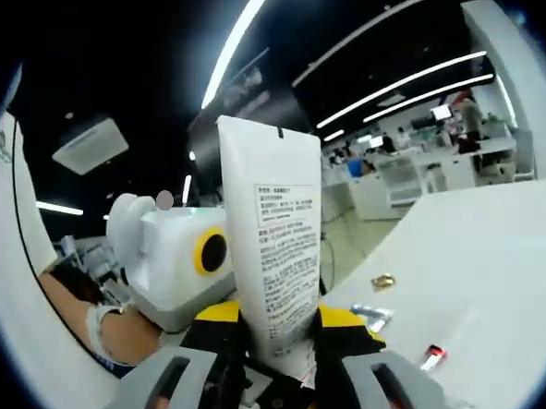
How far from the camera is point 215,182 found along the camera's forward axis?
850 millimetres

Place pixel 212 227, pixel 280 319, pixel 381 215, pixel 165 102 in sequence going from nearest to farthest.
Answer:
pixel 280 319, pixel 212 227, pixel 165 102, pixel 381 215

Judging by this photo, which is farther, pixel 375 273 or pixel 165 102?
pixel 165 102

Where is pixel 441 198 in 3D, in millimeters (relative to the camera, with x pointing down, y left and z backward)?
(-49, -860, -731)

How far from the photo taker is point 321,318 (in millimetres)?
88

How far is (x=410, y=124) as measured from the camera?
142.67 inches

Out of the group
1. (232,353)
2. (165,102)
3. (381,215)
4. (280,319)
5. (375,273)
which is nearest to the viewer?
(232,353)

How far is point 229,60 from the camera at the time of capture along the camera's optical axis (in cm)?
162.6

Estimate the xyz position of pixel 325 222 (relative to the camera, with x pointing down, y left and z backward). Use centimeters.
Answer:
(35.6, -102.5, -370.9)

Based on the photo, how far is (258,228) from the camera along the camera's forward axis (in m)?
0.072

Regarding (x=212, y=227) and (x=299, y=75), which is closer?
(x=212, y=227)

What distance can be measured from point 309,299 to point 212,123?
81.9 cm

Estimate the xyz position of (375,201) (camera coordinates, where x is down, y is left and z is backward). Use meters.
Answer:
(-0.056, -1.487, -2.576)

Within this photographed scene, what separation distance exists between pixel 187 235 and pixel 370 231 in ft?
9.283

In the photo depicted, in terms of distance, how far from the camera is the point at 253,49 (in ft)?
6.238

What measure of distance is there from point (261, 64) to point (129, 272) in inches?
25.85

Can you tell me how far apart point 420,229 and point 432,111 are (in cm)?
468.2

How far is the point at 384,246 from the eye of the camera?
0.621 metres

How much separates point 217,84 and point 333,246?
264.8cm

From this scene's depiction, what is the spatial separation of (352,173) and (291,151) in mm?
3129

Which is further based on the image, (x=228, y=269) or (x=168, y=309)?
(x=228, y=269)

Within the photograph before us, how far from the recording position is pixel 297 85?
314.8 centimetres

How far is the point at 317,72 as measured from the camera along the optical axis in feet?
9.750
